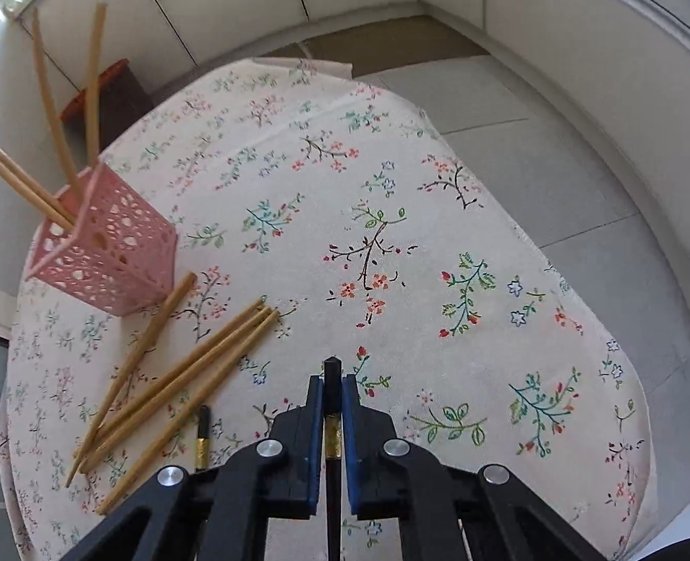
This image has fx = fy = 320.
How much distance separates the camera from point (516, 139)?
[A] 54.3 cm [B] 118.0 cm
[A]
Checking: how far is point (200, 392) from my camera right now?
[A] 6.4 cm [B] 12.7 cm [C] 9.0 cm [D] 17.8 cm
[D]
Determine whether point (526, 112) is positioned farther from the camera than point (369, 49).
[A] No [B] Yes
[A]
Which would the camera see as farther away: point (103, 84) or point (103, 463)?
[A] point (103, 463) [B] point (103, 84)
[B]
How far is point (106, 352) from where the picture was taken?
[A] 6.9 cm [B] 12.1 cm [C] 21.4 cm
[C]
